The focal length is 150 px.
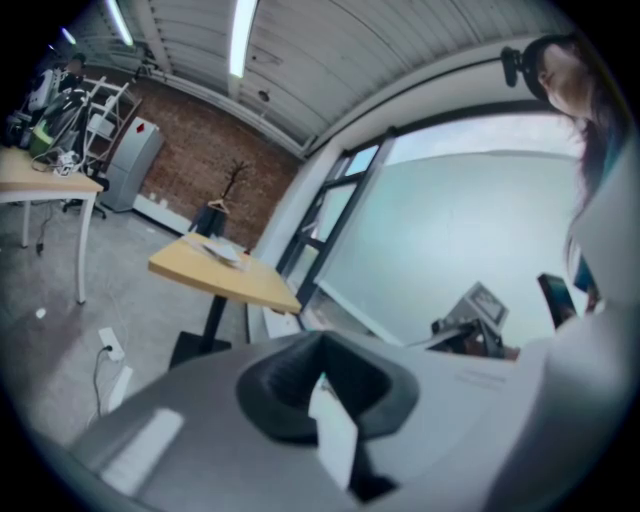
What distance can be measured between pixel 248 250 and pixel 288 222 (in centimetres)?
99.3

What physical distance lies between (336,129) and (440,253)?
88.58 inches

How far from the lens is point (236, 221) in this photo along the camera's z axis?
267.5 cm

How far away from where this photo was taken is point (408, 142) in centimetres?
114.9

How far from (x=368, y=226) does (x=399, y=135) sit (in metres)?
1.175

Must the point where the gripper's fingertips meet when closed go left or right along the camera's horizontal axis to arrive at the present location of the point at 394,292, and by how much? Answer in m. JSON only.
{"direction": "right", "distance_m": 0.421}

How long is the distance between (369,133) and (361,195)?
42.84 inches

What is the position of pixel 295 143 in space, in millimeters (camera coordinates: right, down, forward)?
(-476, -2085, 2362)

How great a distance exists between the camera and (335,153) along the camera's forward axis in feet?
6.763

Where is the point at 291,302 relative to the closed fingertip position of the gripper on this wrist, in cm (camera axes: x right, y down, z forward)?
(-14.5, 15.9, 55.7)

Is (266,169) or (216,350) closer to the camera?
(216,350)

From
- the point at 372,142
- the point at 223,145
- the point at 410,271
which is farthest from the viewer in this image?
the point at 223,145

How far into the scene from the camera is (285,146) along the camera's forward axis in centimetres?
262.5

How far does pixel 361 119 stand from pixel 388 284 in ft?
6.266

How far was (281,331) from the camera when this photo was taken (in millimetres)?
996

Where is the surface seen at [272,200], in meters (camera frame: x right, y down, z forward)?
(-1.000, -1.149, 2.890)

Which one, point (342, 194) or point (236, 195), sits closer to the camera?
point (342, 194)

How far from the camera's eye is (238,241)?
2780 millimetres

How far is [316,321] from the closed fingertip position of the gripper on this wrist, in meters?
1.263

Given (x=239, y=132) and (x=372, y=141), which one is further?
(x=239, y=132)

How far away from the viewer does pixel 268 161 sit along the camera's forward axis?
2.640m

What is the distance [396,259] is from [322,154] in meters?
1.938

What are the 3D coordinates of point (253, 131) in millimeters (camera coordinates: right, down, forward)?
(-1348, -2490, 2321)

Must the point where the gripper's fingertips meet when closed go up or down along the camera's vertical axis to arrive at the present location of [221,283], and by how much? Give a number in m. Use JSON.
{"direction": "down", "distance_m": 0.045}

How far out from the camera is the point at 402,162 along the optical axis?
1.124 metres

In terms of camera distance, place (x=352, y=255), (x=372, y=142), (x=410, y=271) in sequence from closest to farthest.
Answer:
1. (x=410, y=271)
2. (x=352, y=255)
3. (x=372, y=142)

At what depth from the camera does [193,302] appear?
1200mm
